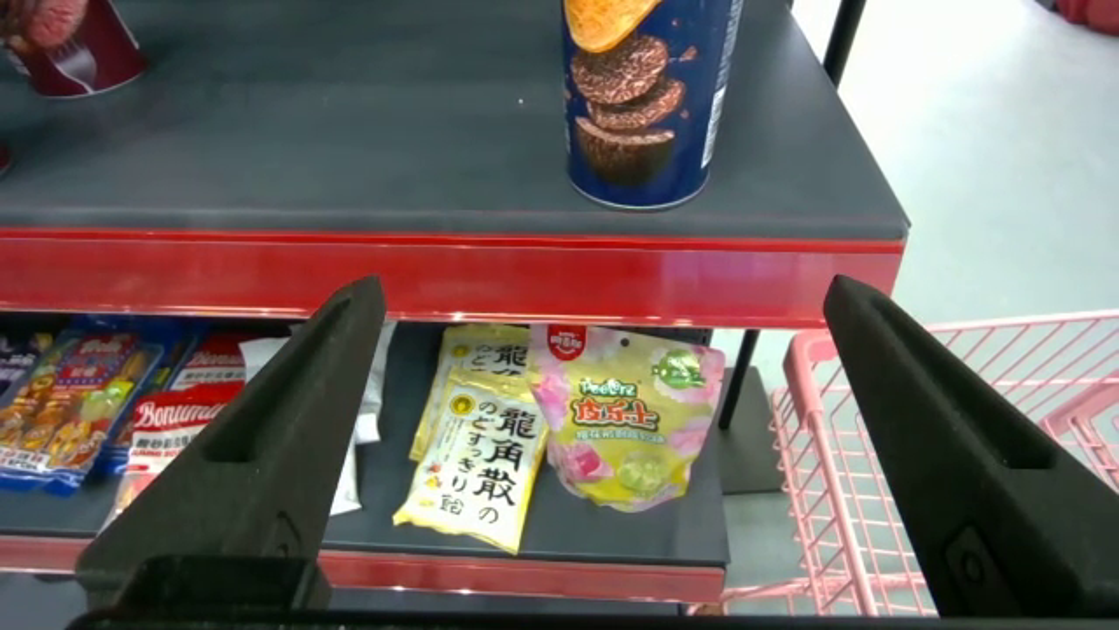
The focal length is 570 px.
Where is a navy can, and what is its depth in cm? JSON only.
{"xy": [647, 46], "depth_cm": 20.5}
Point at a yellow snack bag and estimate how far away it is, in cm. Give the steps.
Position in the image: (479, 464)
Edge pixels: (456, 532), (495, 374)
Span in the image = √((495 − 456)² + (532 − 374)²) = 163 px
Physical span ≈ 18.0 cm
Depth = focal length × physical span / span in the image = 570 × 18.0 / 163 = 62.9 cm
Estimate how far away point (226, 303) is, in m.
0.271
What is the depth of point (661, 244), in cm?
25.3
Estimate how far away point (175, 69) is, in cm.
37.4
